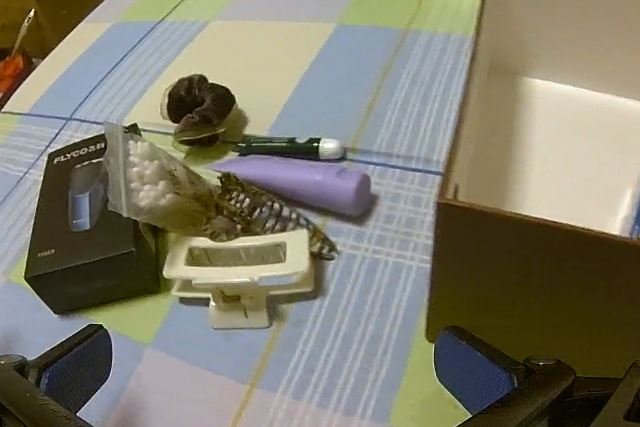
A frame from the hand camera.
Prompt: Measured against the purple tube, does the cardboard box at 603,71 sit left or right in the frame?
Response: right

Prompt: Can you tell me if the purple tube is too wide for a gripper that opens to 5 cm? Write 1 for yes and 0 for no.
Response: 0

Prompt: Looking from the cardboard box at 603,71 in the image, is the purple tube up or down?
Response: down

